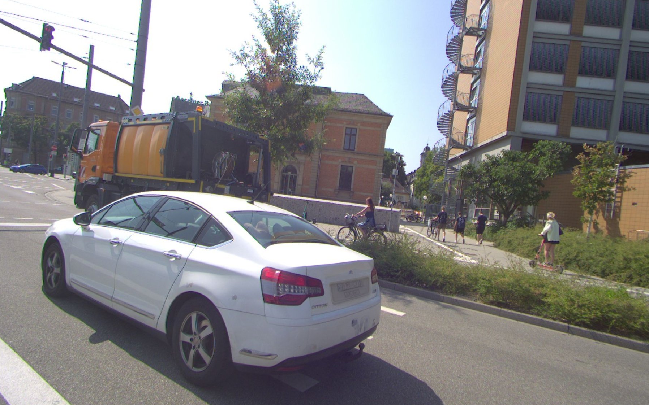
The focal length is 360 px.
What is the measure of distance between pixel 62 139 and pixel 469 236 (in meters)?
82.2

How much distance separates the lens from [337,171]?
39.3 metres

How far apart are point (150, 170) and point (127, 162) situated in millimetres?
1123

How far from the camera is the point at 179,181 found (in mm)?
7577

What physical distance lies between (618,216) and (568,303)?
19288 mm

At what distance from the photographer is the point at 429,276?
749 cm

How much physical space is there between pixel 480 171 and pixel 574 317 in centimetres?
2187

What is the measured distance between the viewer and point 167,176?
7889mm

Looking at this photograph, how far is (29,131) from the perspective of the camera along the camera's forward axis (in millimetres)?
69274

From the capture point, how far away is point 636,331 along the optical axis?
18.7 ft

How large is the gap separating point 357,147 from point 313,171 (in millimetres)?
5534

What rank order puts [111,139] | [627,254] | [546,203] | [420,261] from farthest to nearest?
[546,203], [627,254], [111,139], [420,261]

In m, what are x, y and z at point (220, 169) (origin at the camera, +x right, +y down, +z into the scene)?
(-2.30, -0.70, 7.97)

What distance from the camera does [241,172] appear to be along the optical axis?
31.6 feet

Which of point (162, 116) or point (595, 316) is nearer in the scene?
point (595, 316)

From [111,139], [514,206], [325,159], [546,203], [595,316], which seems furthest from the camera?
[325,159]

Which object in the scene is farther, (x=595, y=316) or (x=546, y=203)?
(x=546, y=203)

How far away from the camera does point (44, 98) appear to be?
77855 mm

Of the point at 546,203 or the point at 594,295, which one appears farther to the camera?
the point at 546,203

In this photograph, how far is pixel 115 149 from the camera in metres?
9.87

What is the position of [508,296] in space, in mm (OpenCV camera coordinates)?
(3463, 1698, 6656)

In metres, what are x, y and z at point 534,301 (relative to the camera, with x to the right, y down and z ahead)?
(3.86, 1.76, 6.49)

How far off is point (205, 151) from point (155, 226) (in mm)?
5440
